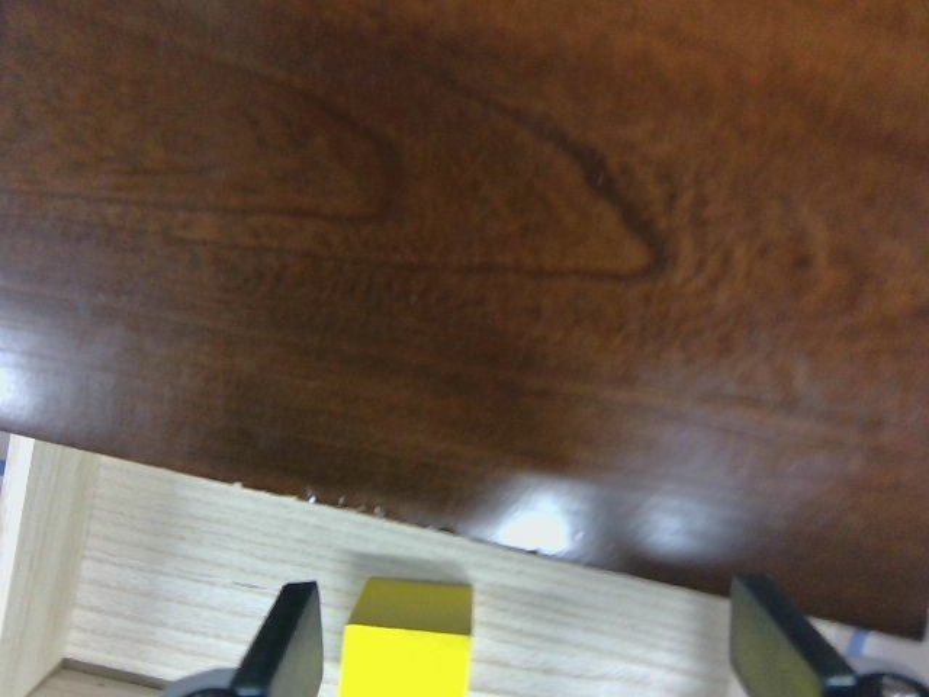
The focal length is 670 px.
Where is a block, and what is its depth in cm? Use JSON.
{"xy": [408, 632], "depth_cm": 25.7}
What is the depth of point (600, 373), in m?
0.218
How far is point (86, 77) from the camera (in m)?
0.217
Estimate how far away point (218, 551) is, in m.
0.306
